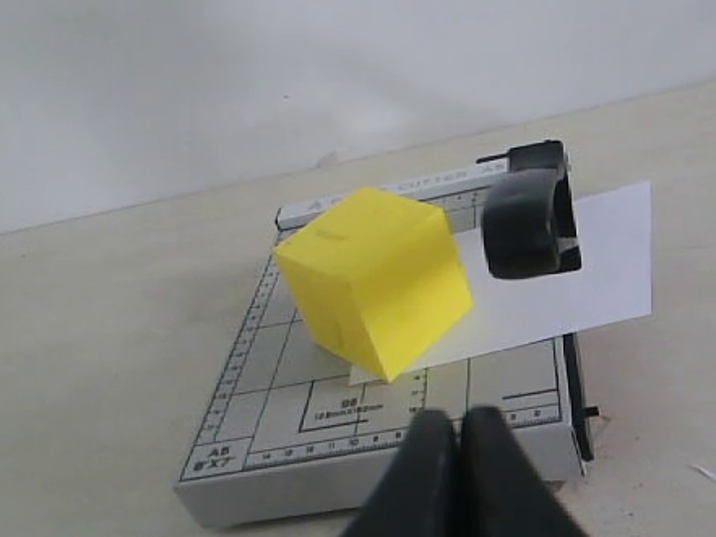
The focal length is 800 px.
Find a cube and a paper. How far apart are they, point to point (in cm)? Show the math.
Cube: at (374, 273), depth ≈ 34.9 cm
Paper: at (515, 313), depth ≈ 38.8 cm
Difference in the image plane ≈ 6.8 cm
Depth difference = 38.8 - 34.9 = 3.9 cm
Total distance = sqrt(difference in the image plane^2 + depth difference^2) = sqrt(6.8^2 + 3.9^2) = 7.8 cm
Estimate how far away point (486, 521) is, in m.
0.085
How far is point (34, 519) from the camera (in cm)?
42.3
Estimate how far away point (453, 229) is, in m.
0.465
